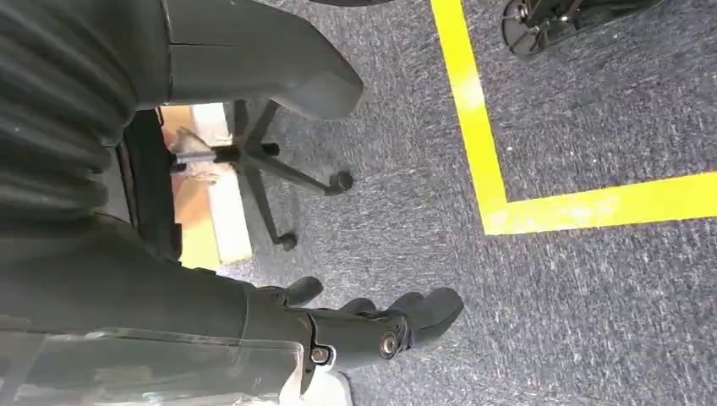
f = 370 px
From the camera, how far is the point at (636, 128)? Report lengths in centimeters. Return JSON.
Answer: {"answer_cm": 59}
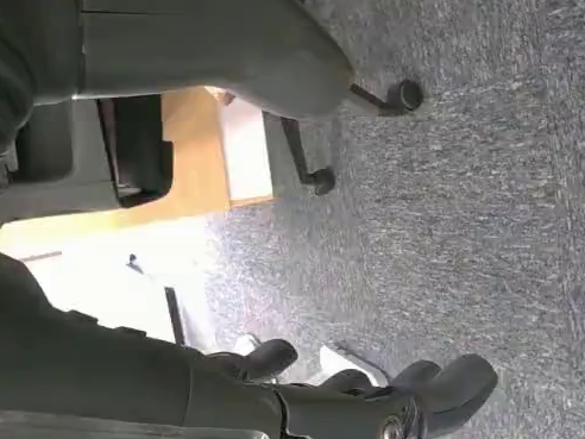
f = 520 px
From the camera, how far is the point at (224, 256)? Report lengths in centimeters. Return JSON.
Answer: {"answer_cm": 203}
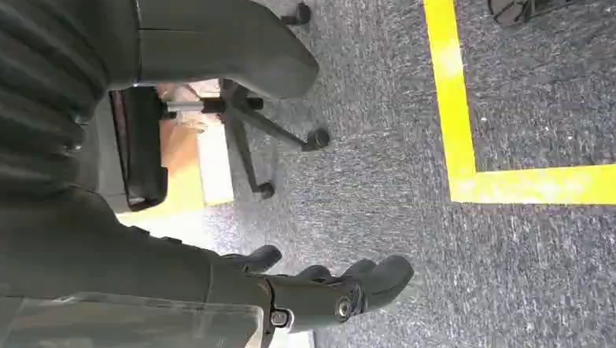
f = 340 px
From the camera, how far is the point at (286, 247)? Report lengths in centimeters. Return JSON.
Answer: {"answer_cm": 129}
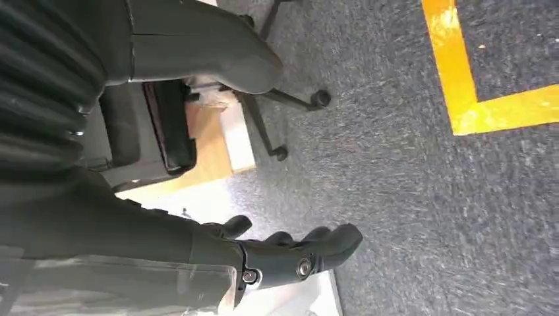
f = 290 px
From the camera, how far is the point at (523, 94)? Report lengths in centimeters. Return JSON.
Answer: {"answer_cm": 54}
